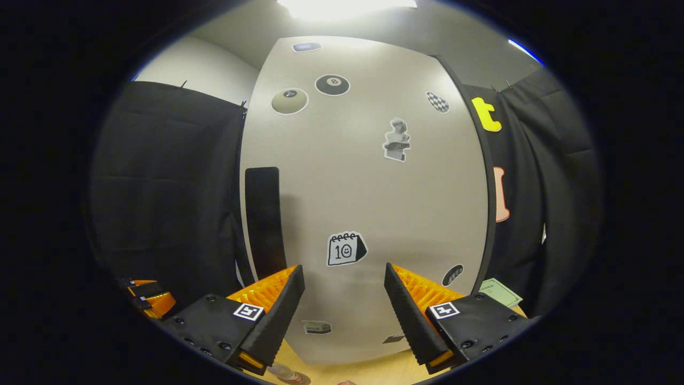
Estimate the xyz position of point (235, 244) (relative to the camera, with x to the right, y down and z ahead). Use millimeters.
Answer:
(-586, 293, 767)

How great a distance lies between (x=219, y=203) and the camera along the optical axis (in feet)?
2.544

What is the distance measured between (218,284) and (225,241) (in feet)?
0.948

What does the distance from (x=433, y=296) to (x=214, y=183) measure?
1074 millimetres

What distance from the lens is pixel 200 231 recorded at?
2.141 feet

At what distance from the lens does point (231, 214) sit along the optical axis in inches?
31.65

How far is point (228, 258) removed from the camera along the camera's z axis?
73.0 cm

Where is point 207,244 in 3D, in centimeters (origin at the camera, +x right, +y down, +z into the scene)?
(-71.8, 28.8, 66.2)

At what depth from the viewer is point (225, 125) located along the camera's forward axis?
91.5 cm

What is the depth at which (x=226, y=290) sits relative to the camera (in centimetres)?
64.0

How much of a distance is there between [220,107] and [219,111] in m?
0.051

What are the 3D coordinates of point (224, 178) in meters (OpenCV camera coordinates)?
(-0.702, -0.120, 0.836)

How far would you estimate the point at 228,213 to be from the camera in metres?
0.796

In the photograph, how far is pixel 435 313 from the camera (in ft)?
0.184

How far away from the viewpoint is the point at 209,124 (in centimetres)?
79.7

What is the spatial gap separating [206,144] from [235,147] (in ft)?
0.742
